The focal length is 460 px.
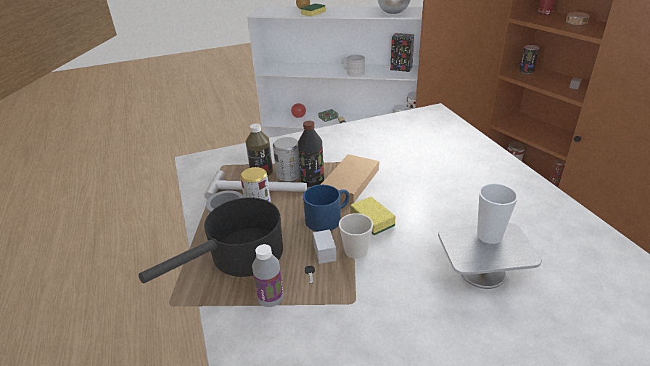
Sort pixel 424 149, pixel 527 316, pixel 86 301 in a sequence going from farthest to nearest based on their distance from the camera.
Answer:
pixel 86 301
pixel 424 149
pixel 527 316

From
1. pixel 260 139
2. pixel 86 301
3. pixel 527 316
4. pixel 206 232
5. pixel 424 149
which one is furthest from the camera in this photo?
pixel 86 301

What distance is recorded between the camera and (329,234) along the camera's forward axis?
1.067 metres

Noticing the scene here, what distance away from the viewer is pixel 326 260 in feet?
3.429

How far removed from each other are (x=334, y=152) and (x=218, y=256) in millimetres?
573

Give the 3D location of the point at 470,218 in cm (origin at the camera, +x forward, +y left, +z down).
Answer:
(115.7, -36.4, 9.0)

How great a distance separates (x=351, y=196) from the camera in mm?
1219

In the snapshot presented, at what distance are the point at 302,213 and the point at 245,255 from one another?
0.830 ft

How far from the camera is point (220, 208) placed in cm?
108.7

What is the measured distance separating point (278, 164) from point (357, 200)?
0.243 m

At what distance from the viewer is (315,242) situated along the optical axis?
1.057 meters

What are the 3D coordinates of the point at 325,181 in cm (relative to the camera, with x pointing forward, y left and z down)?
(126.6, -0.1, -0.5)

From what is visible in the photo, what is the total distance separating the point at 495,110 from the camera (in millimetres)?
2334

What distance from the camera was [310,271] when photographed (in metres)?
1.023

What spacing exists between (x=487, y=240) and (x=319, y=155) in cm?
49.8

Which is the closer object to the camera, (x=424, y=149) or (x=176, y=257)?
(x=176, y=257)

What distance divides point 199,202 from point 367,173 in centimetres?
47.0

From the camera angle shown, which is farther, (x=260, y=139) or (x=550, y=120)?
(x=550, y=120)

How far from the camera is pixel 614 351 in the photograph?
0.832m

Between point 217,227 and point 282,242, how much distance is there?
0.160 metres

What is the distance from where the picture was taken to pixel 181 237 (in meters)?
2.575

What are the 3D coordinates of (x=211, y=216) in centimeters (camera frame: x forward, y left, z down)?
(106.7, 26.2, 7.8)
